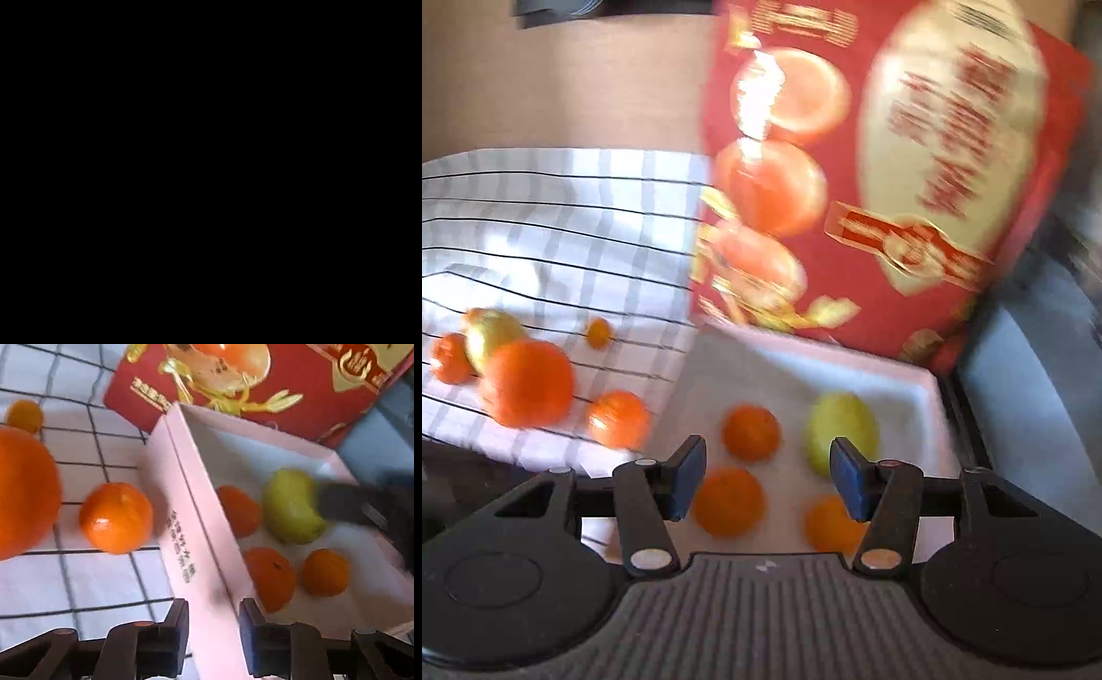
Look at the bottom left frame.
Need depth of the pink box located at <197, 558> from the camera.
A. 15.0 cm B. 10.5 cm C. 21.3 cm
C
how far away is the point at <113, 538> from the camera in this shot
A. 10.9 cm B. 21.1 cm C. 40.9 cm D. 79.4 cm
B
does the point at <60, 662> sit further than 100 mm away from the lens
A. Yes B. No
B
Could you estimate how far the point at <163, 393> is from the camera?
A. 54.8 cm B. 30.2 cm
B
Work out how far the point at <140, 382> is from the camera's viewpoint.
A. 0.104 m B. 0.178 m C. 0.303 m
C
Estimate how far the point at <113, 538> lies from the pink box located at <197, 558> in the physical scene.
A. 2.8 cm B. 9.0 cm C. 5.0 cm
C
